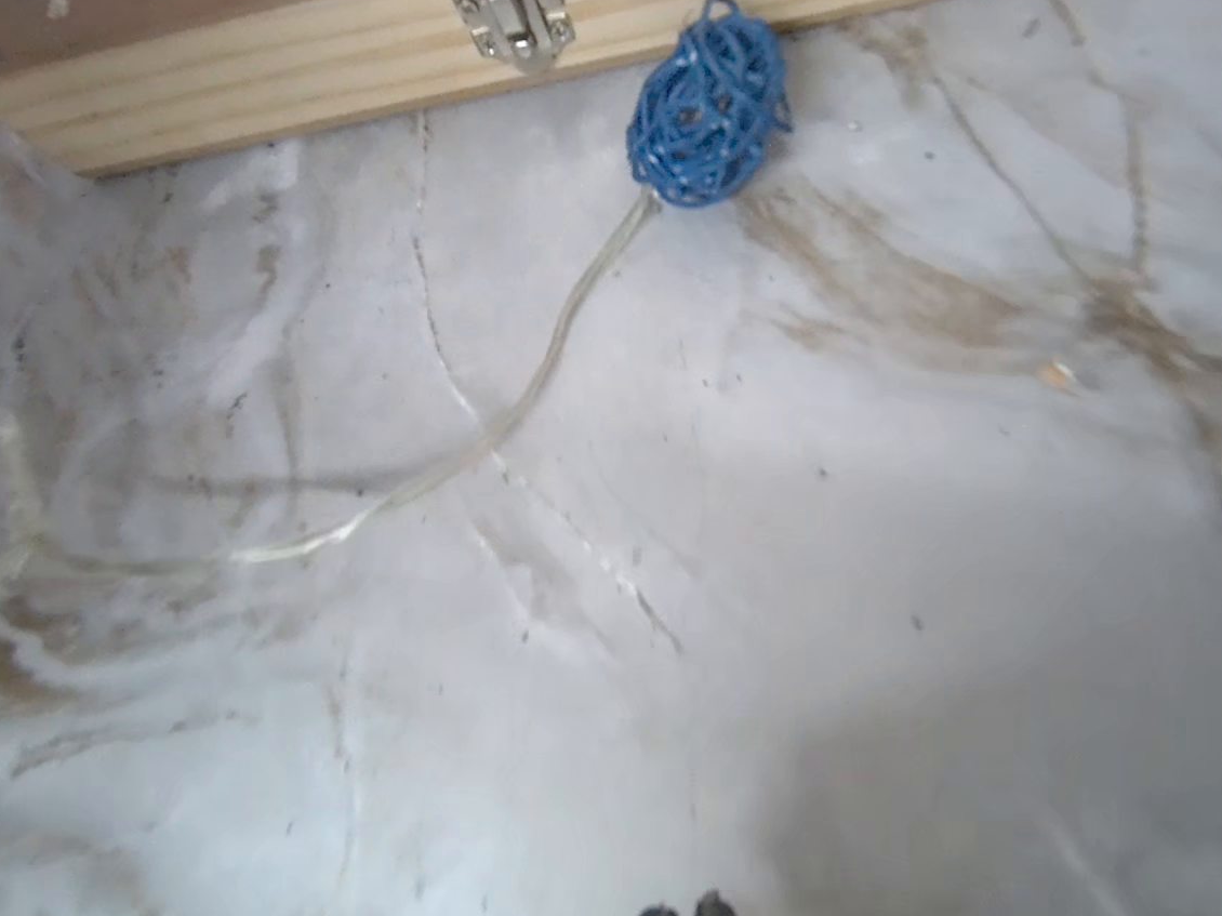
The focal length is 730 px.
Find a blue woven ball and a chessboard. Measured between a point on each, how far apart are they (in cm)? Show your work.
Blue woven ball: pixel (713, 105), depth ≈ 12.6 cm
Chessboard: pixel (172, 24), depth ≈ 14.1 cm
Offset in the image plane ≈ 10.7 cm
Depth offset = 14.1 - 12.6 = 1.5 cm
Total distance = sqrt(offset in the image plane^2 + depth offset^2) = sqrt(10.7^2 + 1.5^2) = 10.8 cm
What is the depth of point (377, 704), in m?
0.14
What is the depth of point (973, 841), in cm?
11.1
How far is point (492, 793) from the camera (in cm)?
12.8
